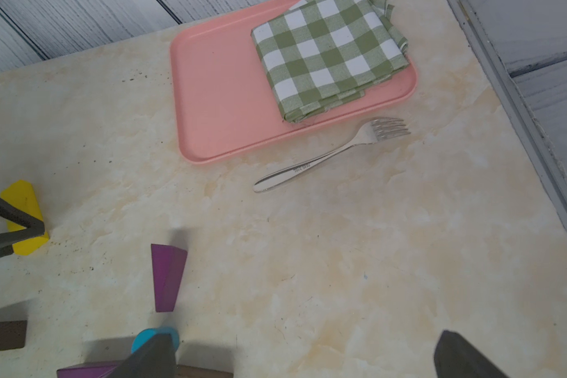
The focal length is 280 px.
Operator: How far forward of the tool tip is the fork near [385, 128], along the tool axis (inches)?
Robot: 9.8 inches.
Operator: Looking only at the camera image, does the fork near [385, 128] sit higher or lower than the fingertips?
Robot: Higher.
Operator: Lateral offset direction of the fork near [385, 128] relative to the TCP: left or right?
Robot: Right.
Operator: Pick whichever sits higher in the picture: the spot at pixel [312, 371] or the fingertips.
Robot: The fingertips.
